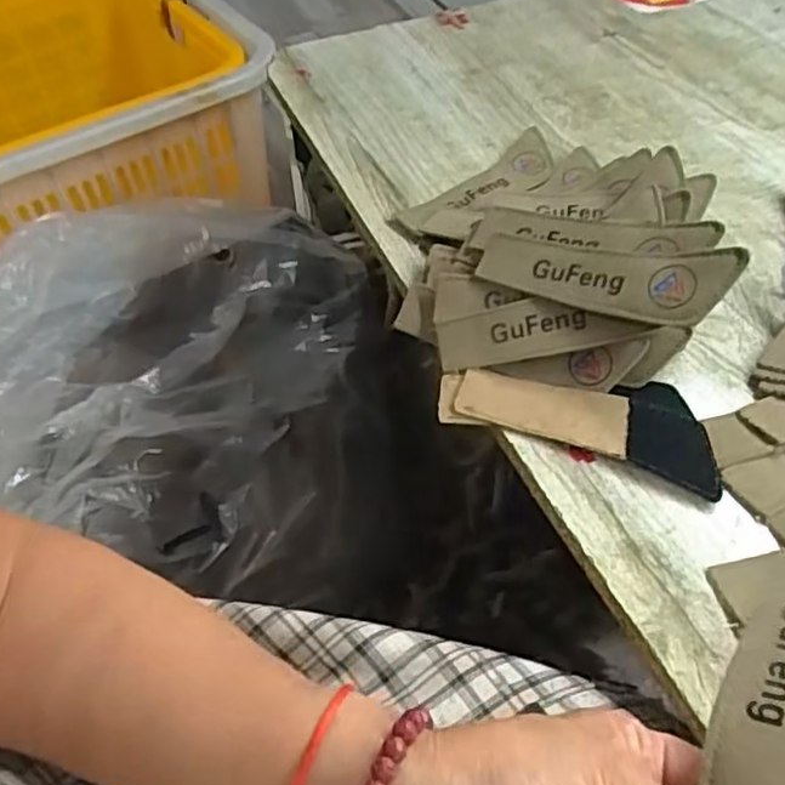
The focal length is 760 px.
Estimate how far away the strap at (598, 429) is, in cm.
45.3
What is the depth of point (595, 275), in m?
0.444
